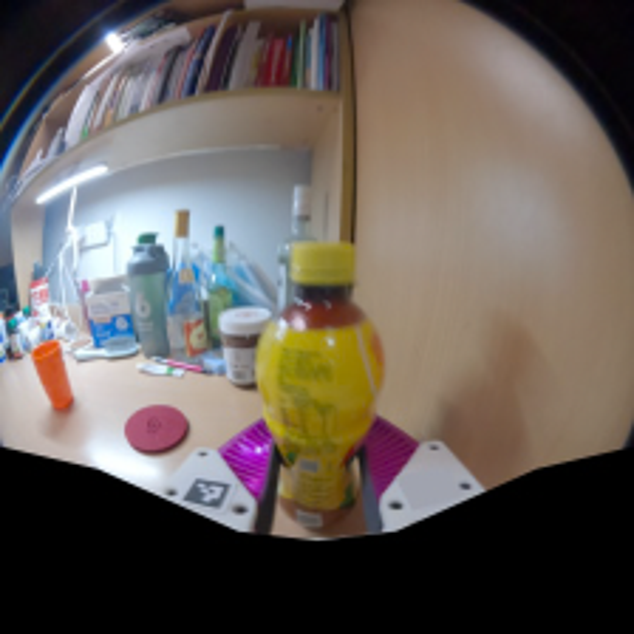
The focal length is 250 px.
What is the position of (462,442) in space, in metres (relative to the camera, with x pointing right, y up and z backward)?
(0.101, -0.090, -0.134)

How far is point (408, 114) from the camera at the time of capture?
0.166 meters

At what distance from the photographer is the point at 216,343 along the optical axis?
456mm

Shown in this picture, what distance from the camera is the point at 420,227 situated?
0.189 m

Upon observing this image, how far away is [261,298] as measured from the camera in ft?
1.531

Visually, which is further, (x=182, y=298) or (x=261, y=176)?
(x=261, y=176)

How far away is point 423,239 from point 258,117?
0.385 m

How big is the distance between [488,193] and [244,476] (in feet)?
0.630

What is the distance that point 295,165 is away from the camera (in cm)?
63.1

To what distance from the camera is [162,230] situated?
0.602 m

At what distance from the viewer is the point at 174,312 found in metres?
0.393

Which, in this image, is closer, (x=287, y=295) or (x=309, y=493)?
(x=309, y=493)

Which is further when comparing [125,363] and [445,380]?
[125,363]

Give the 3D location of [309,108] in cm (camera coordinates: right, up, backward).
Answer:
(-1.5, 35.0, -30.6)

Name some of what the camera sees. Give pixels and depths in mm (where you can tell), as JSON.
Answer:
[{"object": "bench", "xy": [100, 454]}, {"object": "red lid", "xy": [157, 428], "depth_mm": 231}, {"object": "capped bottle", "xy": [318, 397], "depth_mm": 82}]

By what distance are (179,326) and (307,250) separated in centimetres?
40.5

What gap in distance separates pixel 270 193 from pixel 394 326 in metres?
0.582

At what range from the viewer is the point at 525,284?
94 mm
